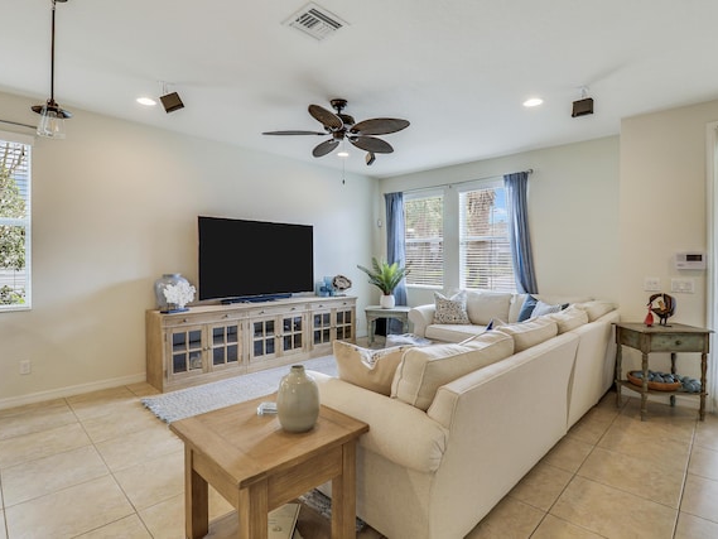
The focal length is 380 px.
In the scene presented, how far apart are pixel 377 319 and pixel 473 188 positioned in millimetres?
2521

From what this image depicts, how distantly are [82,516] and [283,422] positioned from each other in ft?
4.52

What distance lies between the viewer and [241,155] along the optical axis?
15.6ft

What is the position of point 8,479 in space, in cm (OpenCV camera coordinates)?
(-211, 126, 221)

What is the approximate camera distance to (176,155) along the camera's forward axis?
13.7 ft

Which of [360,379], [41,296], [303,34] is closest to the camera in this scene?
[360,379]

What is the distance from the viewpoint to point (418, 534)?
5.15 ft

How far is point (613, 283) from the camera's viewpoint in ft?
14.2

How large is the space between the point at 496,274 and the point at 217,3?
177 inches

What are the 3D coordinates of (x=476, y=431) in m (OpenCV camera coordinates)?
(0.52, 0.72, 1.72)

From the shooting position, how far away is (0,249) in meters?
3.21

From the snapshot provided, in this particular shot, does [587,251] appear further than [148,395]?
Yes

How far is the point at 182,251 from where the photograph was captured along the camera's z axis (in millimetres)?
4239

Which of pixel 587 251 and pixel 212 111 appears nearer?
pixel 212 111

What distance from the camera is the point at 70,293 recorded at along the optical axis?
351cm

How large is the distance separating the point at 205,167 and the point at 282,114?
137 centimetres

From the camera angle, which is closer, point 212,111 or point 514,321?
point 212,111

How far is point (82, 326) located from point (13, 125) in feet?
6.13

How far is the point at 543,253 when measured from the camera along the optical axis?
482cm

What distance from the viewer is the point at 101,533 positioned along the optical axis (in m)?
1.80

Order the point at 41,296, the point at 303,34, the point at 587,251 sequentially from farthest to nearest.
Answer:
the point at 587,251, the point at 41,296, the point at 303,34

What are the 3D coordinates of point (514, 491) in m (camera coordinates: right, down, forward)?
(0.88, 1.26, 2.18)

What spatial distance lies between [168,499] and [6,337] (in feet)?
7.88
